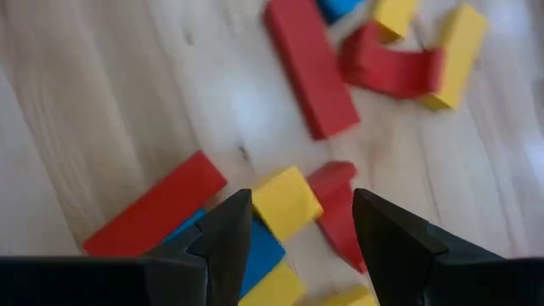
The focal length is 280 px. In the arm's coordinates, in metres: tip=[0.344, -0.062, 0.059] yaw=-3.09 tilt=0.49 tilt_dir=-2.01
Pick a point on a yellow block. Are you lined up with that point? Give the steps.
Yellow block: pixel (285, 202)
Spot straight below the gripper: (277, 193)
Offset right in the picture ≈ 0.005 m
Offset up in the picture ≈ -0.005 m
Picture right, in the arm's axes = (cos(yaw), sin(yaw)) = (cos(-3.09), sin(-3.09)) = (-0.999, -0.052)
Picture up, in the arm's axes = (-sin(yaw), cos(yaw)) = (0.052, -0.999)
Move = offset right × picture right + offset up × picture up = 0.005 × (-0.999, -0.052) + (-0.005) × (0.052, -0.999) = (-0.005, 0.005) m
Goal = tip + move = (0.344, -0.062) + (-0.005, 0.005) = (0.339, -0.057) m
Length of the move = √((-0.005)² + 0.005²) = 0.007 m
Lined up (within 0.02 m)? 0.007 < 0.02, so yes
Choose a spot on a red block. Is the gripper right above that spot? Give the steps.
Red block: pixel (338, 212)
Spot straight below the gripper: (277, 193)
Offset right in the picture ≈ 0.044 m
Offset up in the picture ≈ -0.014 m
Picture right, in the arm's axes = (cos(yaw), sin(yaw)) = (cos(-3.09), sin(-3.09)) = (-0.999, -0.052)
Picture up, in the arm's axes = (-sin(yaw), cos(yaw)) = (0.052, -0.999)
Move = offset right × picture right + offset up × picture up = 0.044 × (-0.999, -0.052) + (-0.014) × (0.052, -0.999) = (-0.045, 0.012) m
Goal = tip + move = (0.344, -0.062) + (-0.045, 0.012) = (0.299, -0.050) m
Length of the move = √((-0.045)² + 0.012²) = 0.047 m
Lined up (within 0.02 m)? 0.047 ≥ 0.02, so no
